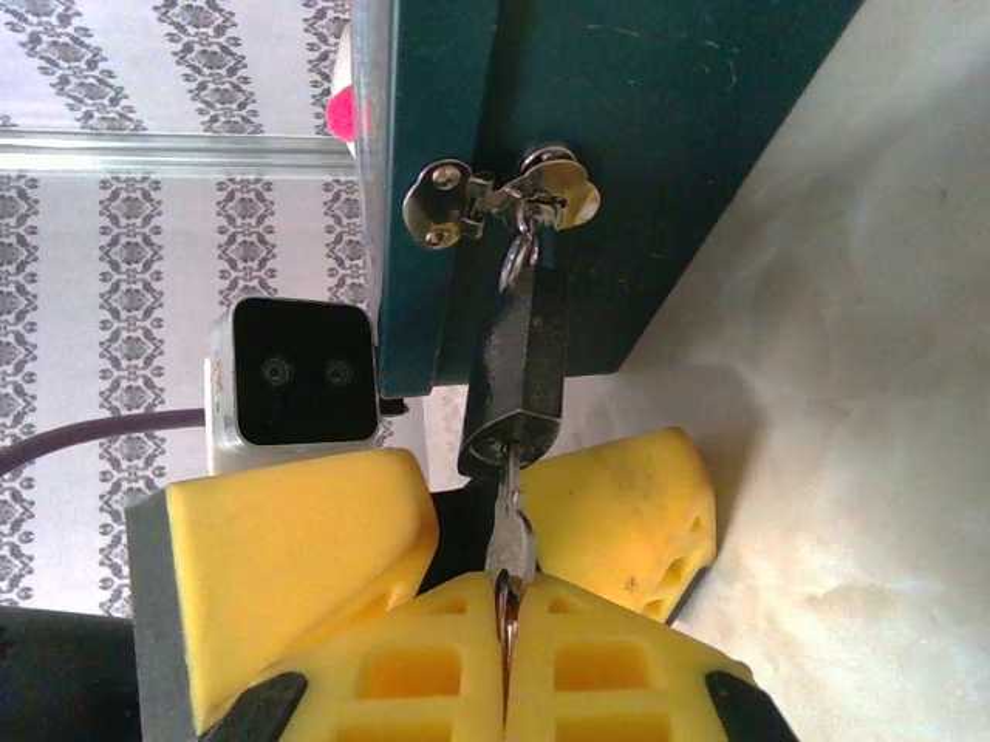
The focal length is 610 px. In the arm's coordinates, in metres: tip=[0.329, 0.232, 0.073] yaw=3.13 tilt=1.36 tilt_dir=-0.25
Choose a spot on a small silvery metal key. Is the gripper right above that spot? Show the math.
Small silvery metal key: pixel (508, 538)
Where the gripper would land: (847, 559)
Error right in the image ≈ -0.004 m
Error up in the image ≈ 0.009 m
Image right, in the arm's axes = (cos(yaw), sin(yaw)) = (cos(3.13), sin(3.13)) = (-1.000, 0.012)
Image up, in the arm's axes = (-sin(yaw), cos(yaw)) = (-0.012, -1.000)
Move = error right × image right + error up × image up = -0.004 × (-1.000, 0.012) + 0.009 × (-0.012, -1.000) = (0.004, -0.009) m
New position = tip + move = (0.329, 0.232) + (0.004, -0.009) = (0.333, 0.223) m
Distance to move = √(0.004² + (-0.009)²) = 0.010 m
Lined up (within 0.02 m)? 0.010 < 0.02, so yes
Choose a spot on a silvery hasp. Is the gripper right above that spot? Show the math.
Silvery hasp: pixel (495, 195)
Where the gripper would land: (847, 559)
Error right in the image ≈ -0.033 m
Error up in the image ≈ 0.063 m
Image right, in the arm's axes = (cos(yaw), sin(yaw)) = (cos(3.13), sin(3.13)) = (-1.000, 0.012)
Image up, in the arm's axes = (-sin(yaw), cos(yaw)) = (-0.012, -1.000)
Move = error right × image right + error up × image up = -0.033 × (-1.000, 0.012) + 0.063 × (-0.012, -1.000) = (0.032, -0.063) m
New position = tip + move = (0.329, 0.232) + (0.032, -0.063) = (0.361, 0.169) m
Distance to move = √(0.032² + (-0.063)²) = 0.071 m
Lined up (within 0.02 m)? 0.071 ≥ 0.02, so no
